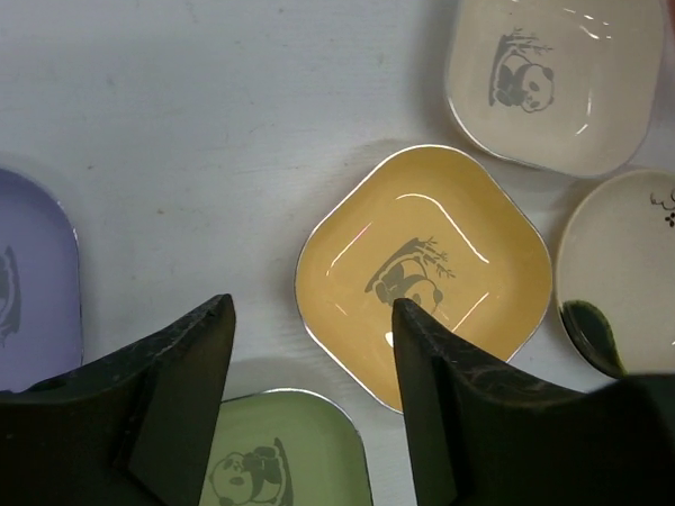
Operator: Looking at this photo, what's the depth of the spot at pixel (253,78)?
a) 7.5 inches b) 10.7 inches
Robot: b) 10.7 inches
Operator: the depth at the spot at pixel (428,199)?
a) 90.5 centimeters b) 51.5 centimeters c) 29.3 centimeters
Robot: c) 29.3 centimeters
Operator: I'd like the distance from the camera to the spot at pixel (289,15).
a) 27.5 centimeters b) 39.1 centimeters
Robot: a) 27.5 centimeters
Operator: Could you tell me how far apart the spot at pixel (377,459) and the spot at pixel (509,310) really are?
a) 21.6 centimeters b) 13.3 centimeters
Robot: b) 13.3 centimeters
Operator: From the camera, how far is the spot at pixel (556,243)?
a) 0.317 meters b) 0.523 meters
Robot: a) 0.317 meters
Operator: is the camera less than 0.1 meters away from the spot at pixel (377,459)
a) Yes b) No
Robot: b) No
